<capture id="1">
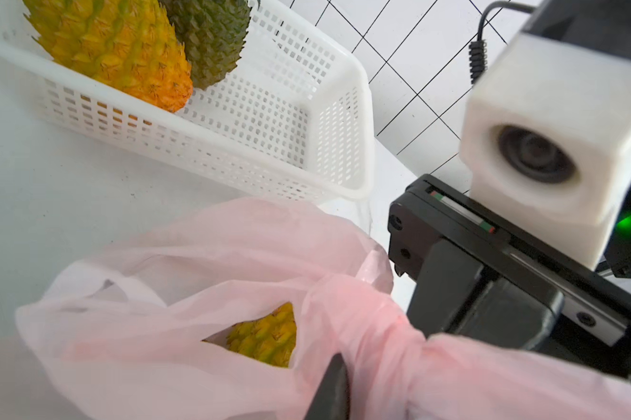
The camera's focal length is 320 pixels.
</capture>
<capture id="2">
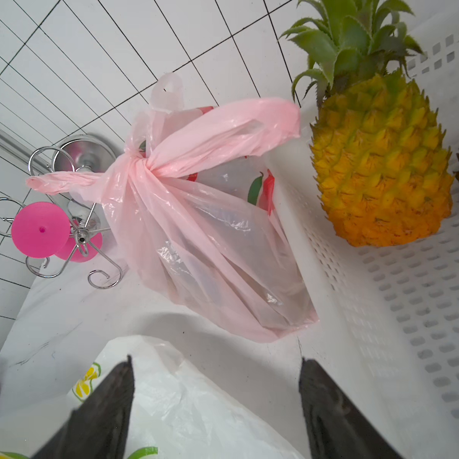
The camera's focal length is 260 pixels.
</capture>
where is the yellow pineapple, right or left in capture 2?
Right.
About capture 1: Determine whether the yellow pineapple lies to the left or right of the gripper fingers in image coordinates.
Left.
